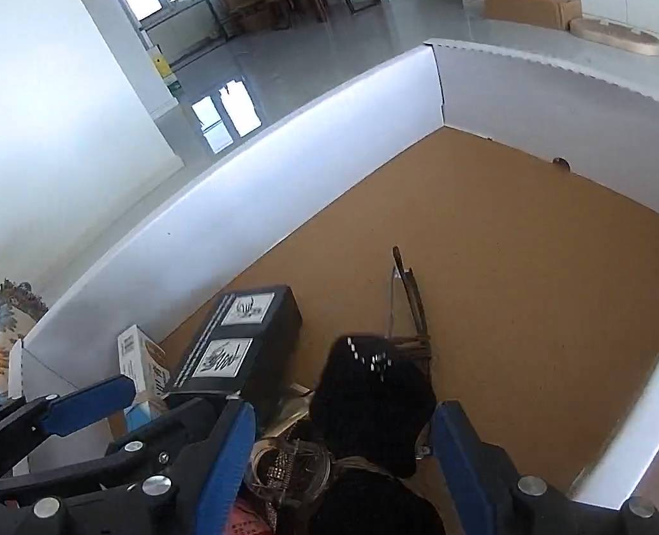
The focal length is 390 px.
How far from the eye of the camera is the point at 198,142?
85.17 inches

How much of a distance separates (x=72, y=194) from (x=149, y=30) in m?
3.781

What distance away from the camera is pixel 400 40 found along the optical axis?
238.6 cm

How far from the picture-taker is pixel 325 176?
1.119 feet

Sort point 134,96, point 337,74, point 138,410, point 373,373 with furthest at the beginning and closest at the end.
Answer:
point 337,74, point 134,96, point 138,410, point 373,373

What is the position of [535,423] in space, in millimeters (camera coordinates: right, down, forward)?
(111, 81, 178)

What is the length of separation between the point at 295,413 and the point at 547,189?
260 millimetres

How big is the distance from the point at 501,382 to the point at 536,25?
2852 millimetres

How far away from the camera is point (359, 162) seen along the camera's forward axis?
355 mm

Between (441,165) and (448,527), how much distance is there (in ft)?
0.977

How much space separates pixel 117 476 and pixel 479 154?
0.365m

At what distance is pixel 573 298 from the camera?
21.7 cm

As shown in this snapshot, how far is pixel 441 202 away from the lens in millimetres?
313

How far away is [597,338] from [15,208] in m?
2.081

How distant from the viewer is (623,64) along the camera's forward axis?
1.456m

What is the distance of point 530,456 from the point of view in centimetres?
16.7

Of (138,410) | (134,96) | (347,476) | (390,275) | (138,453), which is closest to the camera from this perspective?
(138,453)

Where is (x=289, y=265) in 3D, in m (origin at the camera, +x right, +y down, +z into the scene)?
(-0.033, -0.002, 0.322)

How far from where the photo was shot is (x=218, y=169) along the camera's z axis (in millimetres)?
279

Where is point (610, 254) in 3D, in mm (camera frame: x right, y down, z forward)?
(198, -15, 226)

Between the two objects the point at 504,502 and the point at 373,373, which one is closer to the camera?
the point at 504,502

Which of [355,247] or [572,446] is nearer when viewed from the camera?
[572,446]

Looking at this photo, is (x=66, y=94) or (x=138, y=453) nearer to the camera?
(x=138, y=453)
